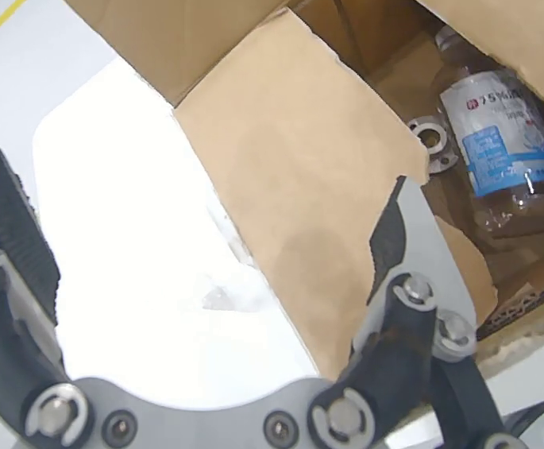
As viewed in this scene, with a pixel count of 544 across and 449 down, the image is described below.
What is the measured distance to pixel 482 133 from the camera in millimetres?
308

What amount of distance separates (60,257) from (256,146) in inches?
16.55

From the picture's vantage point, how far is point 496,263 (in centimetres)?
34.4

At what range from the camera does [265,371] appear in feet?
1.33

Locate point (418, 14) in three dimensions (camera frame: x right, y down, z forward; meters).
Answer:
(0.126, -0.177, 0.320)

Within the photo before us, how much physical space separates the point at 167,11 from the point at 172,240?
0.29 m

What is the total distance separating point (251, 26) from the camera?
0.26 m

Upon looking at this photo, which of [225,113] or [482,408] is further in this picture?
[225,113]

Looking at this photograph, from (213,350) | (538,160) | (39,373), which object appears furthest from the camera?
(213,350)

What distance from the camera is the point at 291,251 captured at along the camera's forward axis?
0.767ft

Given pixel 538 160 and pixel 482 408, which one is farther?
pixel 538 160

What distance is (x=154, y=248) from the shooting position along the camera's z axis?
18.61 inches

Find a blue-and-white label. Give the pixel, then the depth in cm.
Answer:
[503,145], 30.2 cm

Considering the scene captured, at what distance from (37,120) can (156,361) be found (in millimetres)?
1516

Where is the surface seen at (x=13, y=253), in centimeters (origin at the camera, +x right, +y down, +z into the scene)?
(-6.3, 0.8, 8.5)

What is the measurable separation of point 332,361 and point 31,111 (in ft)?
5.98

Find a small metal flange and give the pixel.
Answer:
(429, 135)

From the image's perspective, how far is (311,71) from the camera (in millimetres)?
249

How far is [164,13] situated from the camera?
0.24 m
